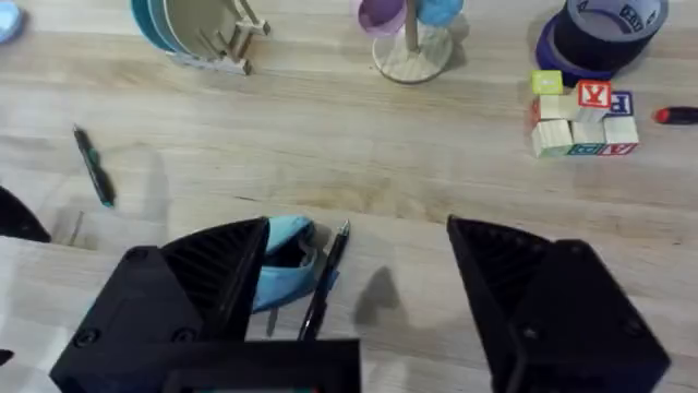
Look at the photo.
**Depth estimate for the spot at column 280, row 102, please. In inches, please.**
approx. 20.3 in

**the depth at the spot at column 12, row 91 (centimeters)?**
approx. 60.1 cm

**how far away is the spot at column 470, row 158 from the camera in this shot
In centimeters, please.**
approx. 45.0 cm

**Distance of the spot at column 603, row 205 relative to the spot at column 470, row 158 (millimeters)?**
approx. 142 mm

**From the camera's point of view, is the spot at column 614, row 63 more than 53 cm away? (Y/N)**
N

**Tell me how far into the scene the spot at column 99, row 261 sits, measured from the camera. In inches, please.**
approx. 19.0 in

